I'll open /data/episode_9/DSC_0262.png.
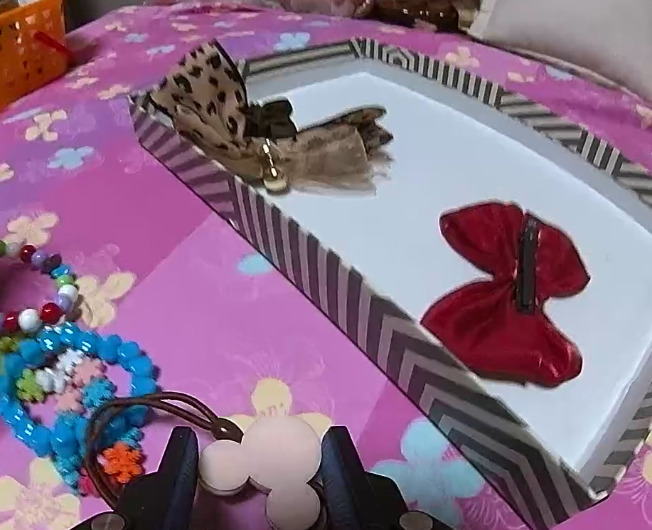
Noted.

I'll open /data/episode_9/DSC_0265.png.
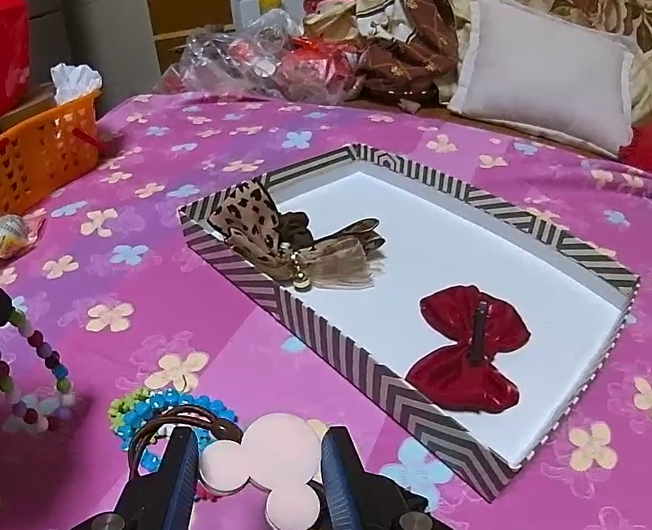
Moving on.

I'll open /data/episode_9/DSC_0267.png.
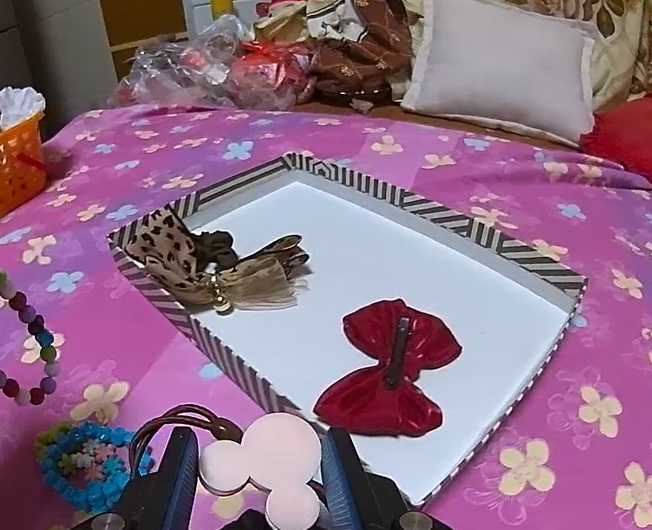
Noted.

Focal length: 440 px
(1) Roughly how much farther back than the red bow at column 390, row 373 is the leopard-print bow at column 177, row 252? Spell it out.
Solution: two inches
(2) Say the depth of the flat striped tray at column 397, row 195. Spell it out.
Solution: sixteen inches
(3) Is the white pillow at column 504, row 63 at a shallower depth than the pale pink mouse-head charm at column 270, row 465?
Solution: no
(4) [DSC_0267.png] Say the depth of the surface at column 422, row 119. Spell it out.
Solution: thirty-three inches
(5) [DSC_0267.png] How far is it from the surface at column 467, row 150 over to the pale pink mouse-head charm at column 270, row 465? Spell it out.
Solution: twenty-one inches
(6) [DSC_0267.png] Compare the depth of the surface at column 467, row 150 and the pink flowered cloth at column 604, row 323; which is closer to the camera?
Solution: the pink flowered cloth at column 604, row 323
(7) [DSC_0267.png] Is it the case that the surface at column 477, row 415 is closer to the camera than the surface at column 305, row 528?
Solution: no
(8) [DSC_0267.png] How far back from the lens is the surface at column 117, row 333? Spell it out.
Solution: twelve inches
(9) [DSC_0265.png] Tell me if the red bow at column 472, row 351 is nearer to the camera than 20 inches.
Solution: yes
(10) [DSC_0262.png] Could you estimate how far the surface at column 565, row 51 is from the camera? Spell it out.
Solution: twenty-six inches
